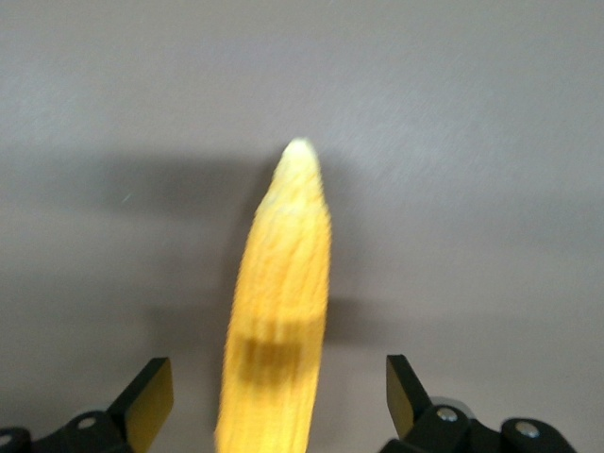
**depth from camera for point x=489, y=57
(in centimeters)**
18.0 cm, roughly.

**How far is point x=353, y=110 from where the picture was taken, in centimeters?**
18.6 cm from the camera.

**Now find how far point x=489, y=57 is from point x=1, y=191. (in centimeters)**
26.3 cm or so.

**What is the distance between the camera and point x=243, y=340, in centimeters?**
About 16.6 cm.

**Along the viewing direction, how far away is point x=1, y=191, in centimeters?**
It's roughly 19.4 cm from the lens.

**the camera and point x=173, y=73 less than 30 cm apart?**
yes

